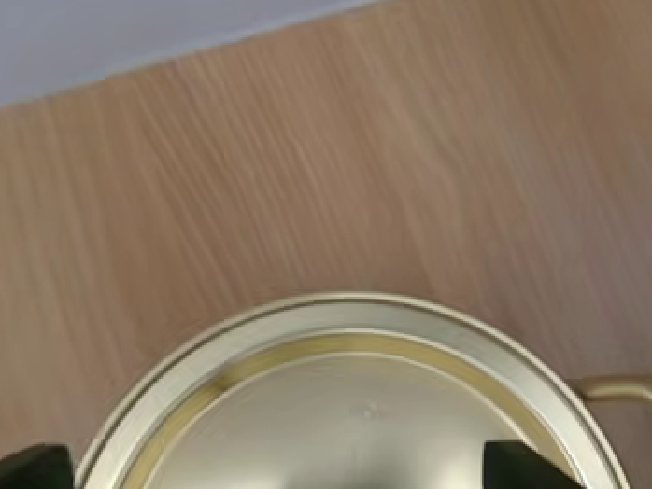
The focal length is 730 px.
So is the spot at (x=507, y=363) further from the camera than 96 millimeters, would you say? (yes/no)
yes
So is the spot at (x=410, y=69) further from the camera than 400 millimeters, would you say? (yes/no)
no
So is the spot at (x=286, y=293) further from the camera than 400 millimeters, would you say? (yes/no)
no
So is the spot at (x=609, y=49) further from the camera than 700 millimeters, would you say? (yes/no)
no
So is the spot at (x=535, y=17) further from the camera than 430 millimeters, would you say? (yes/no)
no
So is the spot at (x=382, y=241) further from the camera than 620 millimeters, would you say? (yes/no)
no
